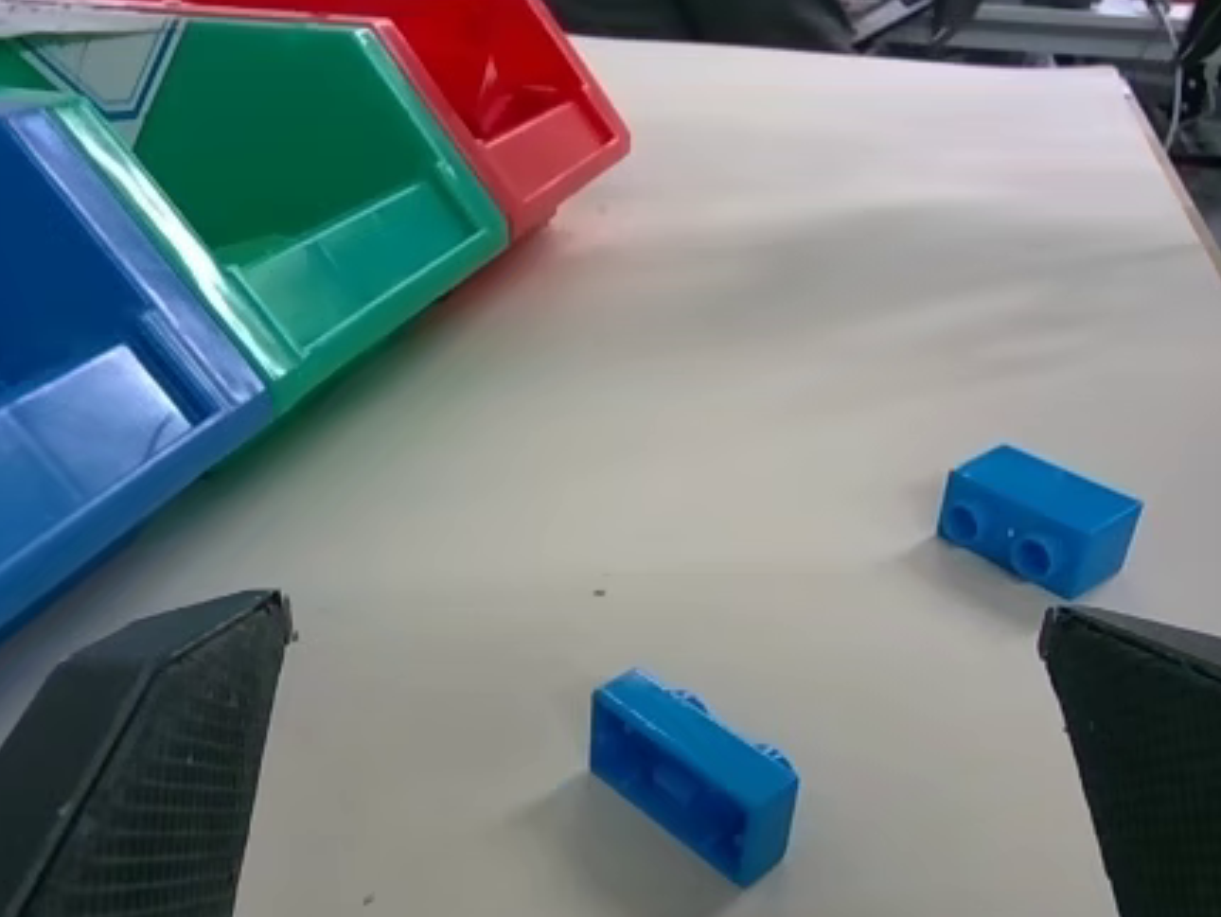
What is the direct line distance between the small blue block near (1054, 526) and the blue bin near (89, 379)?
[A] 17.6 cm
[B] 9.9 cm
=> A
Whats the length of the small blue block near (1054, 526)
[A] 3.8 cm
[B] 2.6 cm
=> A
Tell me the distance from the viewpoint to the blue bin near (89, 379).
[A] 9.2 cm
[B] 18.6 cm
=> B
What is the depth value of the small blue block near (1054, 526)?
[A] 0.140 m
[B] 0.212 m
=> B
